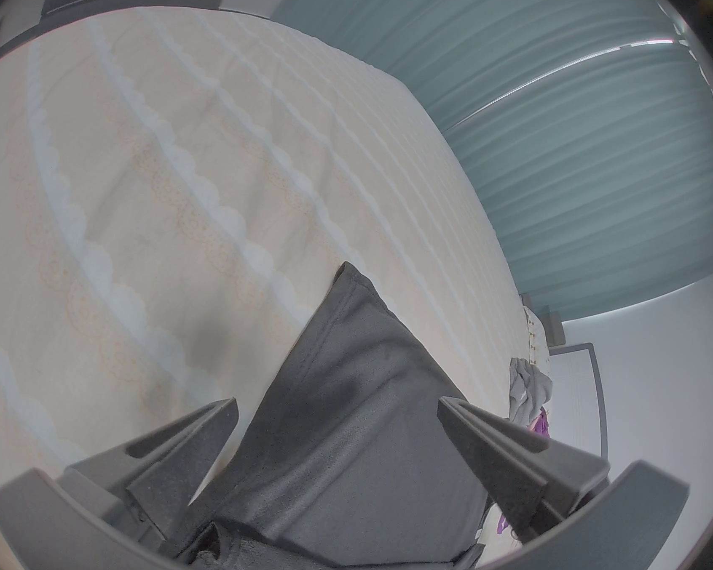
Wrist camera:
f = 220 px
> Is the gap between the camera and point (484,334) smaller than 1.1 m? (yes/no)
Yes
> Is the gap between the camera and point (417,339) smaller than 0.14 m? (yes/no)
No
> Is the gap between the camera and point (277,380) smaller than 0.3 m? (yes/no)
Yes
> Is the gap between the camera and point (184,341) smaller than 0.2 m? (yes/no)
Yes
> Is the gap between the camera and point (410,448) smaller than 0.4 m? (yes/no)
Yes
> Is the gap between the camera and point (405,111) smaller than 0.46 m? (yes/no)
No
